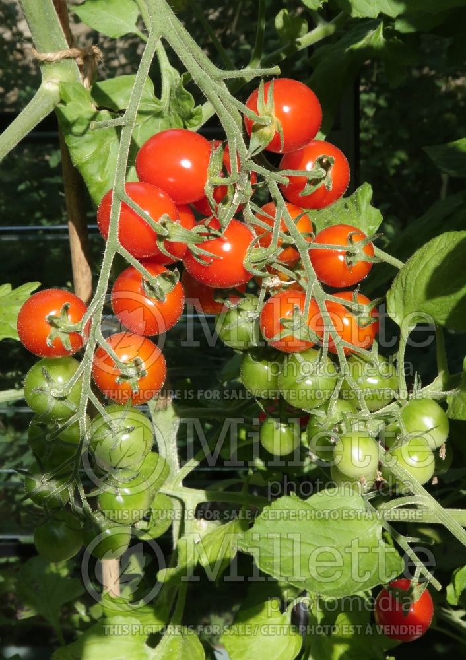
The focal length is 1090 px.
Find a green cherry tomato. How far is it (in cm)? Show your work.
Location: (121, 437)
Endpoints: (98, 464), (142, 412)
Size in pixels = sqrt((142 - 98)**2 + (464 - 412)**2) = 68 px
Physical size ~ 2.4 cm
Depth = focal length * physical size / size in pixels = 1090 * 2.4 / 68 = 38.5 cm
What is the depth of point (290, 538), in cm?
37.8
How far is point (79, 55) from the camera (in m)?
0.411
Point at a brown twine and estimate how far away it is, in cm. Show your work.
Location: (78, 57)
Endpoints: (32, 52), (100, 61)
Size in pixels = sqrt((100 - 32)**2 + (61 - 52)**2) = 69 px
Physical size ~ 2.6 cm
Depth = focal length * physical size / size in pixels = 1090 * 2.6 / 69 = 41.1 cm
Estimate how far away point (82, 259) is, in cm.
45.1
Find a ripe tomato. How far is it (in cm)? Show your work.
Location: (138, 226)
Endpoints: (106, 193), (182, 255)
Size in pixels = sqrt((182 - 106)**2 + (255 - 193)**2) = 98 px
Physical size ~ 3.3 cm
Depth = focal length * physical size / size in pixels = 1090 * 3.3 / 98 = 36.7 cm
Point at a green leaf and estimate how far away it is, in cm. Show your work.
Location: (323, 544)
Endpoints: (247, 531), (400, 558)
Size in pixels = sqrt((400 - 247)**2 + (558 - 531)**2) = 155 px
Physical size ~ 5.4 cm
Depth = focal length * physical size / size in pixels = 1090 * 5.4 / 155 = 38.0 cm
